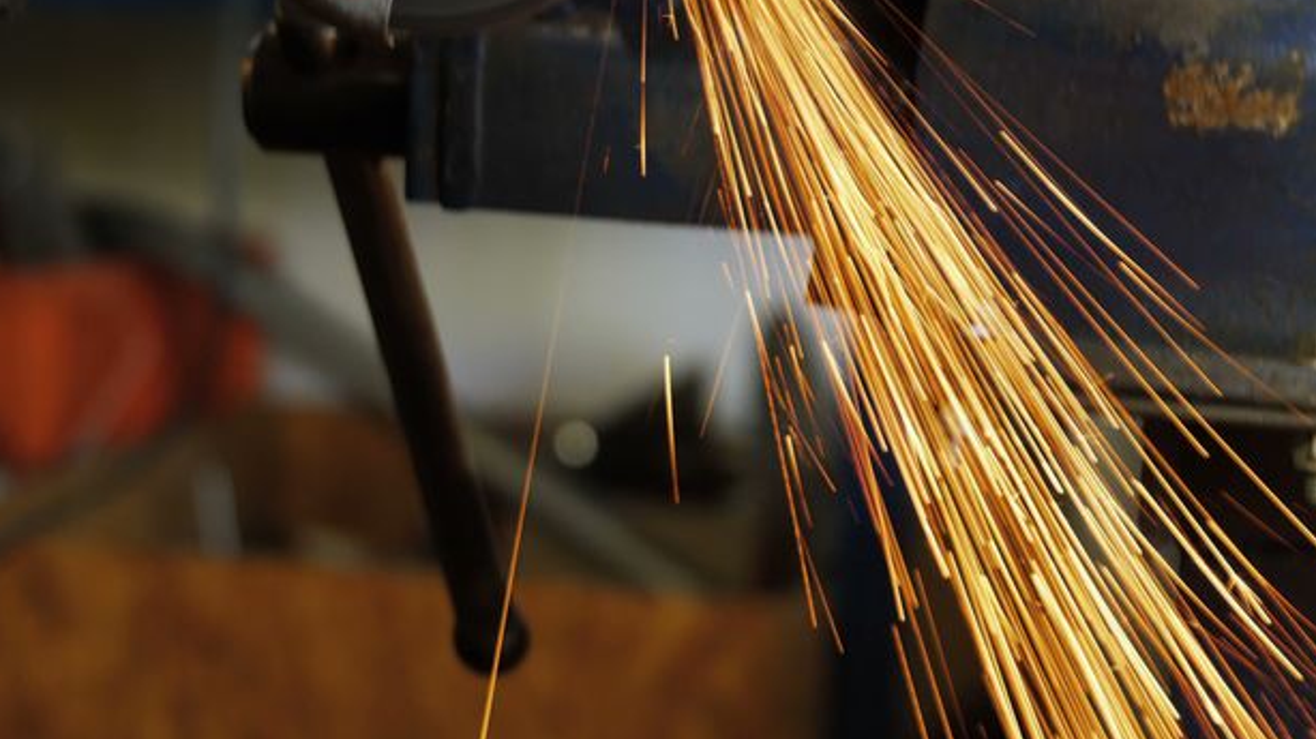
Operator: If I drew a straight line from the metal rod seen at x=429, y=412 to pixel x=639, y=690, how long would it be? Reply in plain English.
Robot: Measured in 3D, the distance from the metal rod seen at x=429, y=412 to pixel x=639, y=690 is 0.63m.
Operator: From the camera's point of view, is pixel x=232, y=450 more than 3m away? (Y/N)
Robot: N
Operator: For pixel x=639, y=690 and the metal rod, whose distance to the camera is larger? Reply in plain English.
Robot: Of pixel x=639, y=690 and the metal rod, the more remote from the camera is pixel x=639, y=690.
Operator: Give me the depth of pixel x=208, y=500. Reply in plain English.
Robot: The camera's distance to pixel x=208, y=500 comes out to 2.19m.
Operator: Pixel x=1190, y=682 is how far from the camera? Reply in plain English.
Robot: In this image, the depth of pixel x=1190, y=682 is roughly 1.23m.
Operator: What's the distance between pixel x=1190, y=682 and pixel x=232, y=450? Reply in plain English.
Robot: Pixel x=1190, y=682 and pixel x=232, y=450 sit about 1.06m from each other.
